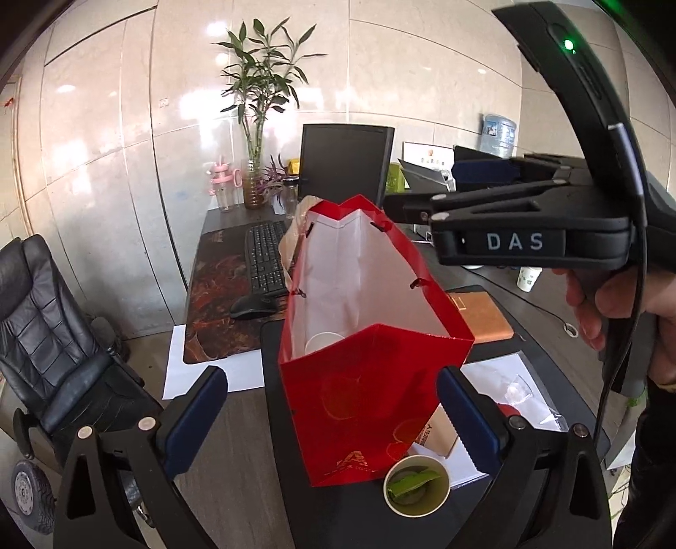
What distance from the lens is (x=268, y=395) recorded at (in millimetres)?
396

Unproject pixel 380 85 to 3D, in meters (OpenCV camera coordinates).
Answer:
(0.262, -1.141, 1.074)

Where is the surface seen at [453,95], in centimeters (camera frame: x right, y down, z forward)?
(79.4, -129.8, 120.0)

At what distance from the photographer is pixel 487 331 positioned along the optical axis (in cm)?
47.4

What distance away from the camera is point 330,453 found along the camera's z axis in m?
0.201

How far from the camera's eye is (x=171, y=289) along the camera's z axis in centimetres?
136.0

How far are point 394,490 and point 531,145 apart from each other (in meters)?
2.502

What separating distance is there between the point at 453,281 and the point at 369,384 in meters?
0.617

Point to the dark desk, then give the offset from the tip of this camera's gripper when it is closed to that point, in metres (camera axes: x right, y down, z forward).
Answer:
(237, 473), offset (-0.136, 0.221, 0.153)

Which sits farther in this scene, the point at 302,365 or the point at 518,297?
the point at 518,297

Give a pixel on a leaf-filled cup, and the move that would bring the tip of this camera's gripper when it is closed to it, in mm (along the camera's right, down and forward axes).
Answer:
(416,486), offset (86, 165, 73)

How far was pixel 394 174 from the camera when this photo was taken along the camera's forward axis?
1.314 m

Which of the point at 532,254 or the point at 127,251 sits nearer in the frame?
the point at 532,254

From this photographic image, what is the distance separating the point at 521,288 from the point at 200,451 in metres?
0.890

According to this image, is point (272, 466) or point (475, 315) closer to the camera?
point (272, 466)

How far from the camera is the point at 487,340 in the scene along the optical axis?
1.543ft

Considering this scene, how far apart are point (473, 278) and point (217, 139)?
4.056 ft

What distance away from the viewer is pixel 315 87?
994mm

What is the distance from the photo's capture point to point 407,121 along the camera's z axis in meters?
1.253
